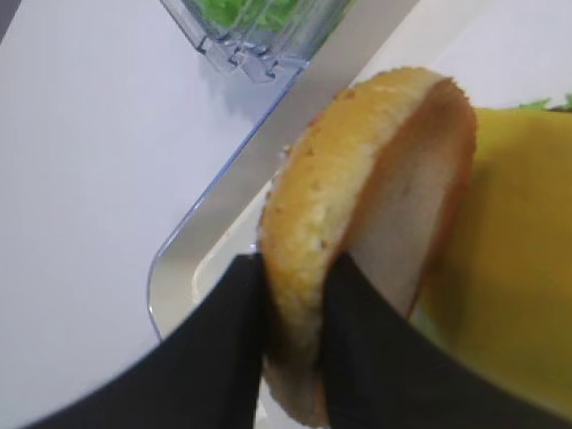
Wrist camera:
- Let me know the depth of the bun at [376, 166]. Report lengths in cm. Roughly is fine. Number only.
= 11
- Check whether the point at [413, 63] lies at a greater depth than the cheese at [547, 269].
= yes
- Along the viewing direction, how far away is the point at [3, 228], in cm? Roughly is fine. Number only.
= 52
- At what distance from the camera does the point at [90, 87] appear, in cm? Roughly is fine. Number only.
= 43
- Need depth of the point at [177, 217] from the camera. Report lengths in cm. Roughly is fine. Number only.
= 35
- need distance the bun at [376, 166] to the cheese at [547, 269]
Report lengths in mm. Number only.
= 73
